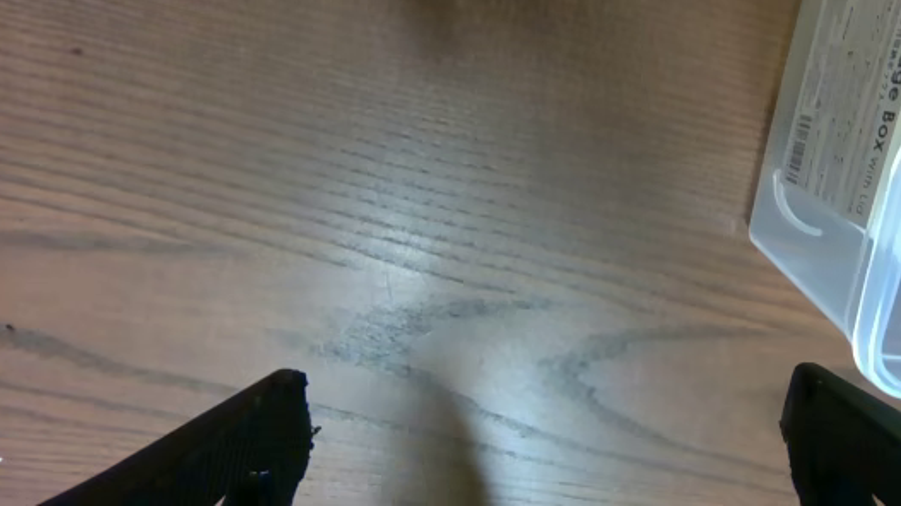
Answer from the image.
1. Determine the displacement, expressed in the gripper frame, that brings the fingertips to the container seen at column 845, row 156. I need it in meters. Round it. Leave out the unit. Positive means right and up and forward.
[+0.10, +0.01, +0.09]
